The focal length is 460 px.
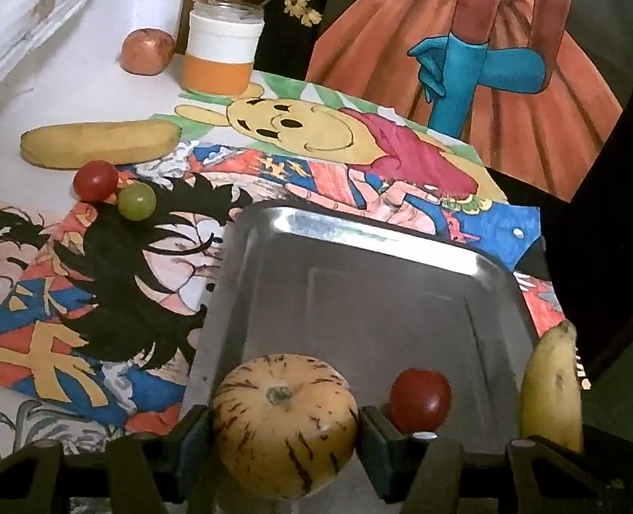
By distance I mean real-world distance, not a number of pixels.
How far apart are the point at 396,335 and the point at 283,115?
0.323 meters

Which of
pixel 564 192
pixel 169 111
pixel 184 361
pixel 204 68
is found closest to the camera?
pixel 184 361

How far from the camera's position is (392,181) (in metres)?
0.388

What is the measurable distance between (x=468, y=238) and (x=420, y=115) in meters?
0.513

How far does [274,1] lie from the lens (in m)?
0.706

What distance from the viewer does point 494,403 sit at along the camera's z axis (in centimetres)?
24.0

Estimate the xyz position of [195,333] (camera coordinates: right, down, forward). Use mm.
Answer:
(-62, 39, 223)

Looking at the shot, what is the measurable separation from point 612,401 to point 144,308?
944 mm

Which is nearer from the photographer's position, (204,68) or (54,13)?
(54,13)

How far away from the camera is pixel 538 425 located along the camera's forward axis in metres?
0.160

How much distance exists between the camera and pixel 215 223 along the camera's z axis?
303 mm

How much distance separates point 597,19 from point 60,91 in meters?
0.869

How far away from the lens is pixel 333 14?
0.713m

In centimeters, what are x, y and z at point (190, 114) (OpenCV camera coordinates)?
(-12.7, -15.0, 44.0)

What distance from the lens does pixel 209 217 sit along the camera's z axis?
30.7 centimetres

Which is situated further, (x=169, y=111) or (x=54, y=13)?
(x=169, y=111)

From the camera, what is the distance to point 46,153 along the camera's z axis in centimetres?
29.4

